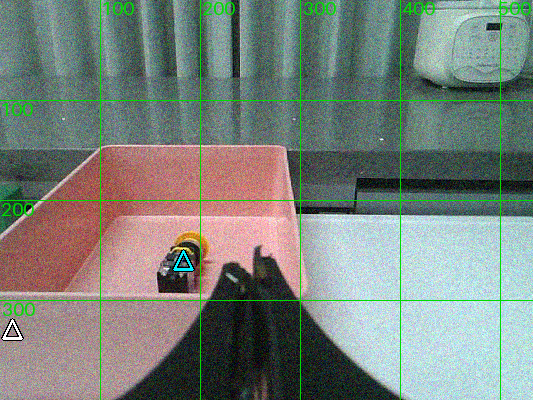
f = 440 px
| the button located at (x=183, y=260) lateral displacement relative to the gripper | left by 2.5 in |
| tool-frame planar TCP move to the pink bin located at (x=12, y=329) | left by 6.1 in; down by 5.1 in |
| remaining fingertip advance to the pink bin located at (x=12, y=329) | 5.5 in |
